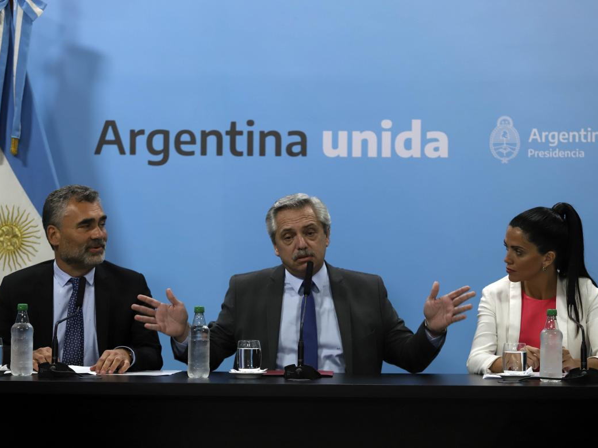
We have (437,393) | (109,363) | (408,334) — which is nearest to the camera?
(437,393)

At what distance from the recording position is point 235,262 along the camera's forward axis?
8.11 meters

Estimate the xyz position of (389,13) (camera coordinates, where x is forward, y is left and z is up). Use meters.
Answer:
(8.08, -0.49, 1.13)

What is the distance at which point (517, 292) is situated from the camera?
665 cm

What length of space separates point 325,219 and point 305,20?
1.84 metres

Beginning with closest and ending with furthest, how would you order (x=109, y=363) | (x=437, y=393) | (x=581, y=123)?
(x=437, y=393)
(x=109, y=363)
(x=581, y=123)

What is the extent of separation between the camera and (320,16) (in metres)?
8.11

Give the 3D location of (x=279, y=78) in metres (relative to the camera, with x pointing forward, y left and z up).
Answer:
(8.13, 0.10, 0.79)

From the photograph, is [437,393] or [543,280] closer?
[437,393]

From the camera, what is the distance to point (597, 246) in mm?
7901

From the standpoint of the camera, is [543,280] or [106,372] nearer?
[106,372]

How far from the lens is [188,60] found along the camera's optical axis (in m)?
8.16

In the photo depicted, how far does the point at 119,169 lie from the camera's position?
8.14m

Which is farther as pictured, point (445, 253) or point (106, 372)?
point (445, 253)

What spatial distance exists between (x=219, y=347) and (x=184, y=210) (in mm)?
1712

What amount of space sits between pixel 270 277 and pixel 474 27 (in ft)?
6.96

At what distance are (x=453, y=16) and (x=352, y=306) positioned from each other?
2.17 meters

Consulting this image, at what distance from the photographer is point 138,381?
485 cm

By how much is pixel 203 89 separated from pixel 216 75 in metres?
0.10

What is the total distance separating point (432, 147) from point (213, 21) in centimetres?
137

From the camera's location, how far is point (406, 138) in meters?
8.01

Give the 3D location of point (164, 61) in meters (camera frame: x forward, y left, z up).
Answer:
(8.17, 0.73, 0.88)

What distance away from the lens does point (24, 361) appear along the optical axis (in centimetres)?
534
